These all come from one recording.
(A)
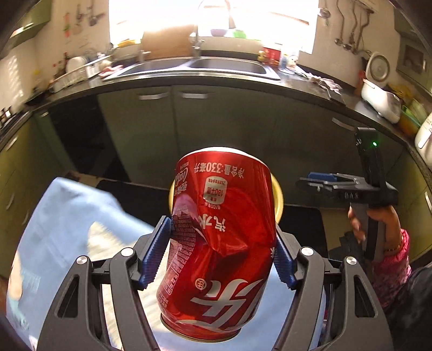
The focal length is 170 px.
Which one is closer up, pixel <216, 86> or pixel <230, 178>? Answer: Pixel <230, 178>
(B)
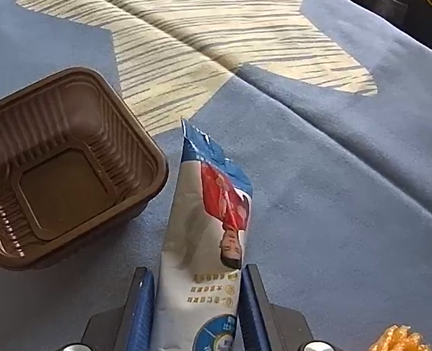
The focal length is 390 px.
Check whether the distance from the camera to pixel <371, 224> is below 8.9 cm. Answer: No
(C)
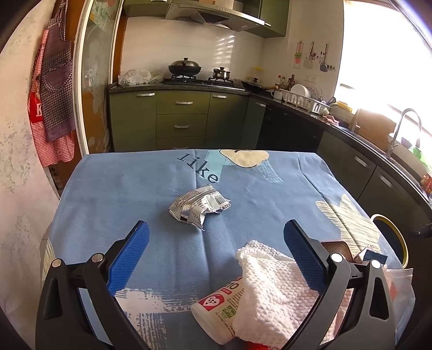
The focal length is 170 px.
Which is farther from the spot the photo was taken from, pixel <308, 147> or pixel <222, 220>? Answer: Pixel <308, 147>
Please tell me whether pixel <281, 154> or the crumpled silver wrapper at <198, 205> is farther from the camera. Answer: Pixel <281, 154>
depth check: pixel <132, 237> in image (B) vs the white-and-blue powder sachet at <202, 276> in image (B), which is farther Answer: Pixel <132, 237> in image (B)
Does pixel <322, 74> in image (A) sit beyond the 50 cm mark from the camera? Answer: Yes
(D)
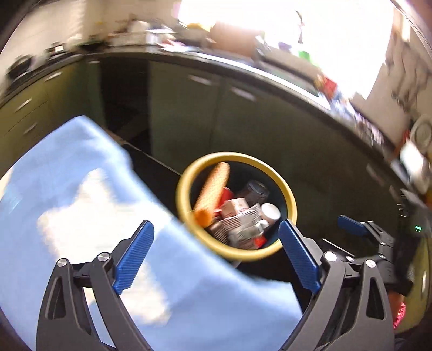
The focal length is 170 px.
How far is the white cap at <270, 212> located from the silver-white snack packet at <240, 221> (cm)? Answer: 8.1 cm
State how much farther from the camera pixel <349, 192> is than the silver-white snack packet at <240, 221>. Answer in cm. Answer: 25.4 cm
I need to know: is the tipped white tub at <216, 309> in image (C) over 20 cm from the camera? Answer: No
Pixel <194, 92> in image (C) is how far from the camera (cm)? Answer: 128.0 cm
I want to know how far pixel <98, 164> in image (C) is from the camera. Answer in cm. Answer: 26.6 cm
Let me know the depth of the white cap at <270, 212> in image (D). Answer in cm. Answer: 33.0 cm
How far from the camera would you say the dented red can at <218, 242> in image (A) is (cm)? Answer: 7.8 cm
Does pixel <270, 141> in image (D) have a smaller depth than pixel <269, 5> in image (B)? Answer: No
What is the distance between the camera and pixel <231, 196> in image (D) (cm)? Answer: 37.4 cm
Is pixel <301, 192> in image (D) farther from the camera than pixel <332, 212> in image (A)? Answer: No
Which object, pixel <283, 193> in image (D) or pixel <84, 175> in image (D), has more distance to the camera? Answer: Pixel <283, 193> in image (D)
